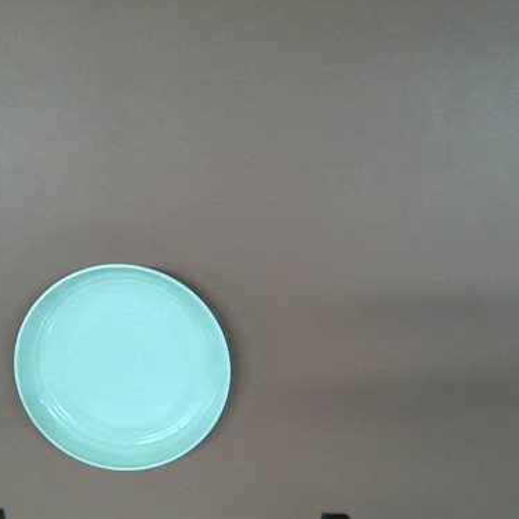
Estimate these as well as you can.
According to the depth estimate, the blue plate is fifty-one centimetres from the camera.
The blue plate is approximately twenty centimetres in width.
